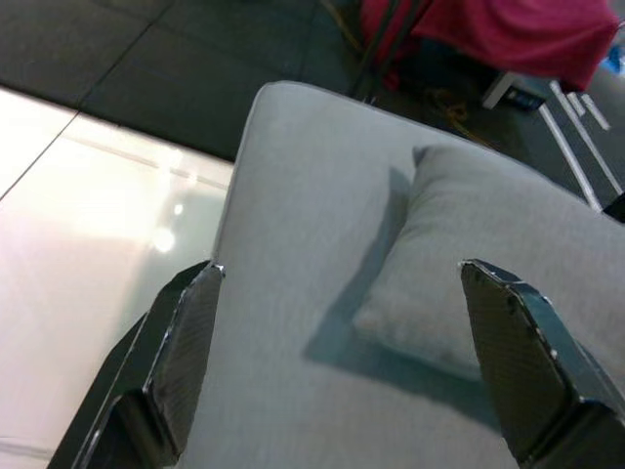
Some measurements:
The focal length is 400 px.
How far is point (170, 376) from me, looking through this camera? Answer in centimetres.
Estimated at 7.4 centimetres.
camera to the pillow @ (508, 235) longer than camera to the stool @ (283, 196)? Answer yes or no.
No
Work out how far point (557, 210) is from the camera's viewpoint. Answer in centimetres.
About 38.7 centimetres.
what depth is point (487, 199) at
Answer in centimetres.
I'd say 38.9 centimetres.
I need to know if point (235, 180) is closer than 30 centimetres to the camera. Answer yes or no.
No
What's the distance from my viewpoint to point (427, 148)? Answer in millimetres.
About 520 millimetres from the camera.
